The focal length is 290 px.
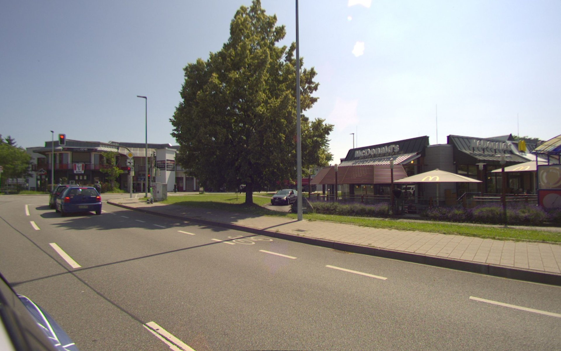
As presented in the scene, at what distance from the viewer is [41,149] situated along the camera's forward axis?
56814mm

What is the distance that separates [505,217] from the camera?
42.8ft

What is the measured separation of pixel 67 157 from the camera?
49637 mm

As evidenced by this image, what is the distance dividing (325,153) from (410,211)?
245 inches

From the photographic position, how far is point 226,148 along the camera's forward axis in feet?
54.7

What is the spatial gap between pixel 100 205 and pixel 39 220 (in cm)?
239

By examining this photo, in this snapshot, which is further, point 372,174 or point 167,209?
point 372,174

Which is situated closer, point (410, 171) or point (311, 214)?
point (311, 214)

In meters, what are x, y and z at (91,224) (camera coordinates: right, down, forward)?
(-6.90, 1.79, 10.86)

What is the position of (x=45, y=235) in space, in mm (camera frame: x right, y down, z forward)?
(-6621, 1693, 8379)

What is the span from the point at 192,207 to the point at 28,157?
154 feet

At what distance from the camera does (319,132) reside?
14.7 metres

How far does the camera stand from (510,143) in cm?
2441

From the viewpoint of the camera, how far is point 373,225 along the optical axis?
29.1 feet

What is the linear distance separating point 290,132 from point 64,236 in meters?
10.0

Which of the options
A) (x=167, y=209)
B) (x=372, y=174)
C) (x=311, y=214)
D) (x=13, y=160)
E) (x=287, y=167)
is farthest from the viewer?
(x=13, y=160)

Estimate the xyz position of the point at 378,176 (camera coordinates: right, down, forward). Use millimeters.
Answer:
(7542, 137, 21438)

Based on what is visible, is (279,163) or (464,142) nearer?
(279,163)

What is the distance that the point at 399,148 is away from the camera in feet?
81.5

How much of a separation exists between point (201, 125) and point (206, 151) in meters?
1.39

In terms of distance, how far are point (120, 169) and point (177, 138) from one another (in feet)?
166

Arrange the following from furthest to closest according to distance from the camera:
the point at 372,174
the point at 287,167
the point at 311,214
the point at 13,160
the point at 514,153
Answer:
the point at 13,160, the point at 514,153, the point at 372,174, the point at 287,167, the point at 311,214

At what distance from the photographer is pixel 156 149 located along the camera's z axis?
5838 centimetres
